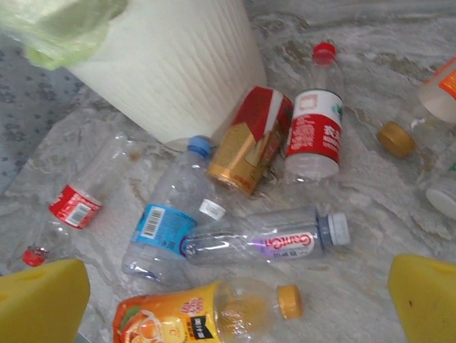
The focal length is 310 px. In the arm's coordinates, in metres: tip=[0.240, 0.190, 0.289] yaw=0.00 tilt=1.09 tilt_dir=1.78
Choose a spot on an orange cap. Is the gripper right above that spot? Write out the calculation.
Orange cap: pixel (290, 297)
Going straight down, the gripper lands at: (344, 337)
Offset right in the image ~ -0.038 m
Offset up in the image ~ 0.033 m
Image right, in the arm's axes = (cos(yaw), sin(yaw)) = (cos(0.00), sin(0.00)) = (1.000, 0.000)
Image up, in the arm's axes = (-sin(yaw), cos(yaw)) = (0.000, 1.000)
Move = offset right * image right + offset up * image up = -0.038 * (1.000, 0.000) + 0.033 * (0.000, 1.000) = (-0.038, 0.033) m
Target = tip + move = (0.240, 0.190) + (-0.038, 0.033) = (0.202, 0.223) m
Length of the move = sqrt((-0.038)**2 + 0.033**2) = 0.050 m
Lined up (within 0.02 m)? 0.050 >= 0.02, so no
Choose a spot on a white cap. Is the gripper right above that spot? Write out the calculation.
White cap: pixel (338, 222)
Going straight down, the gripper lands at: (344, 337)
Offset right in the image ~ 0.019 m
Offset up in the image ~ 0.099 m
Image right, in the arm's axes = (cos(yaw), sin(yaw)) = (cos(0.00), sin(0.00)) = (1.000, 0.000)
Image up, in the arm's axes = (-sin(yaw), cos(yaw)) = (0.000, 1.000)
Move = offset right * image right + offset up * image up = 0.019 * (1.000, 0.000) + 0.099 * (0.000, 1.000) = (0.019, 0.099) m
Target = tip + move = (0.240, 0.190) + (0.019, 0.099) = (0.259, 0.289) m
Length of the move = sqrt(0.019**2 + 0.099**2) = 0.101 m
Lined up (within 0.02 m)? 0.101 >= 0.02, so no
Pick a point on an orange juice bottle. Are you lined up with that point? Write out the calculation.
Orange juice bottle: pixel (233, 313)
Going straight down, the gripper lands at: (344, 337)
Offset right in the image ~ -0.099 m
Offset up in the image ~ 0.023 m
Image right, in the arm's axes = (cos(yaw), sin(yaw)) = (cos(0.00), sin(0.00)) = (1.000, 0.000)
Image up, in the arm's axes = (-sin(yaw), cos(yaw)) = (0.000, 1.000)
Move = offset right * image right + offset up * image up = -0.099 * (1.000, 0.000) + 0.023 * (0.000, 1.000) = (-0.099, 0.023) m
Target = tip + move = (0.240, 0.190) + (-0.099, 0.023) = (0.141, 0.213) m
Length of the move = sqrt((-0.099)**2 + 0.023**2) = 0.102 m
Lined up (within 0.02 m)? 0.102 >= 0.02, so no
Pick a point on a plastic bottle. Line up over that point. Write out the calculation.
Plastic bottle: pixel (445, 100)
Going straight down, the gripper lands at: (344, 337)
Offset right in the image ~ 0.154 m
Offset up in the image ~ 0.209 m
Image right, in the arm's axes = (cos(yaw), sin(yaw)) = (cos(0.00), sin(0.00)) = (1.000, 0.000)
Image up, in the arm's axes = (-sin(yaw), cos(yaw)) = (0.000, 1.000)
Move = offset right * image right + offset up * image up = 0.154 * (1.000, 0.000) + 0.209 * (0.000, 1.000) = (0.154, 0.209) m
Target = tip + move = (0.240, 0.190) + (0.154, 0.209) = (0.394, 0.399) m
Length of the move = sqrt(0.154**2 + 0.209**2) = 0.260 m
Lined up before moving (within 0.02 m)? 0.260 >= 0.02, so no
